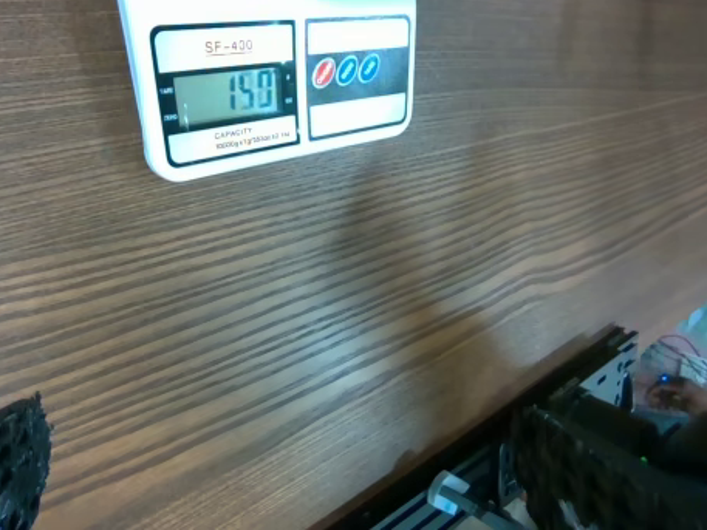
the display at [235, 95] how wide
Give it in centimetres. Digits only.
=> 1.9
